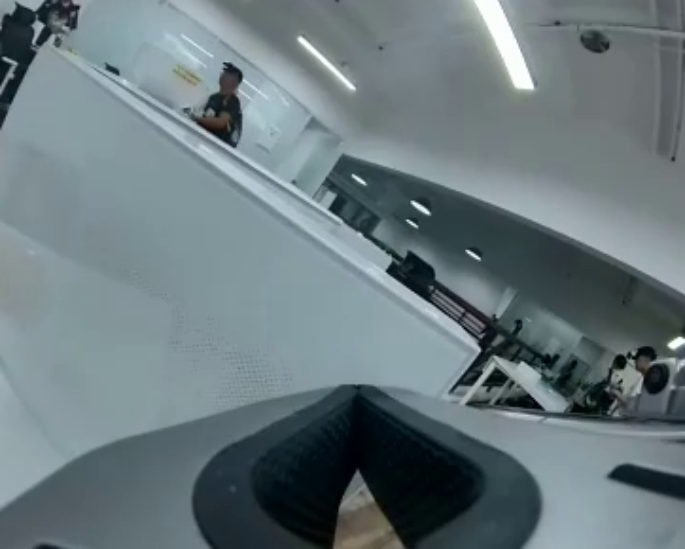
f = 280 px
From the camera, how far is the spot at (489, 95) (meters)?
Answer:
3.36 m.
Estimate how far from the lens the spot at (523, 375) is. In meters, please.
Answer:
2.46 m.
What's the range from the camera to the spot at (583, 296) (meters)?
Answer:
4.82 m.
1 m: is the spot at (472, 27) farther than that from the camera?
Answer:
Yes.
